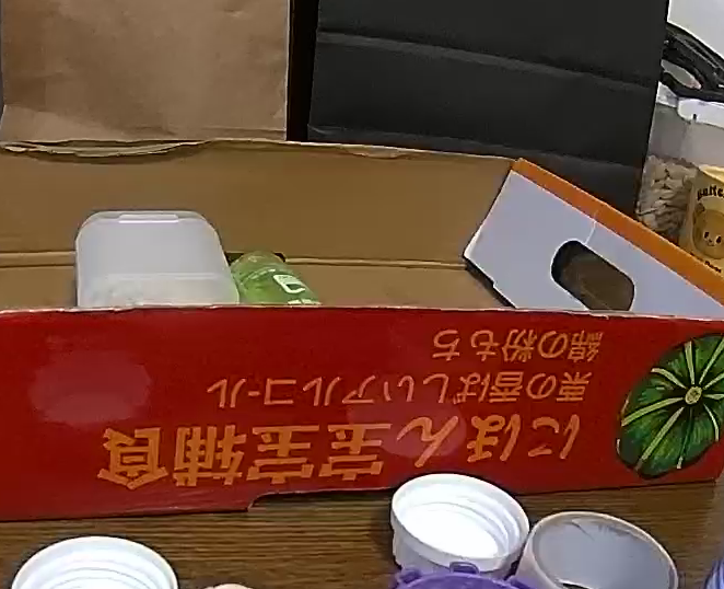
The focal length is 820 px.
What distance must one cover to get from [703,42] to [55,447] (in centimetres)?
69.6

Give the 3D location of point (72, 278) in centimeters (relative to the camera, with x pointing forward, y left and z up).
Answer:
(40.4, 14.8, 1.1)

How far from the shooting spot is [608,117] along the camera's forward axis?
0.578 metres

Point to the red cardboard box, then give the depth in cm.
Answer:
(248,420), 22.9 cm

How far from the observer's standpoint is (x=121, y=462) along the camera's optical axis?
22.3 cm

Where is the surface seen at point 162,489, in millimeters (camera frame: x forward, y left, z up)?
(231, 59, -57)

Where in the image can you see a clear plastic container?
(150,257)

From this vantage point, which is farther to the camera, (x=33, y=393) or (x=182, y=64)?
(x=182, y=64)

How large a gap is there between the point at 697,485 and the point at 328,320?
178 millimetres

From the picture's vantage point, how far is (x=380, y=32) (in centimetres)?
52.9

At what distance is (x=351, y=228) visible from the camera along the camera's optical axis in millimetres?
466

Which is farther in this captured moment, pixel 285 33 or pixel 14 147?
pixel 285 33

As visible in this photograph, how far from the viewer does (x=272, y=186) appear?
1.453 feet

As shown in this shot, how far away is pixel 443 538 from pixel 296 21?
0.441m

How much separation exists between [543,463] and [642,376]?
46 mm

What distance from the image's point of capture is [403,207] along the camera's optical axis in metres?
0.469

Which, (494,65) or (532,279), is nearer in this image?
(532,279)

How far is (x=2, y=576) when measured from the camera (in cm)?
20.0

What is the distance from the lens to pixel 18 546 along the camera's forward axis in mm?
212
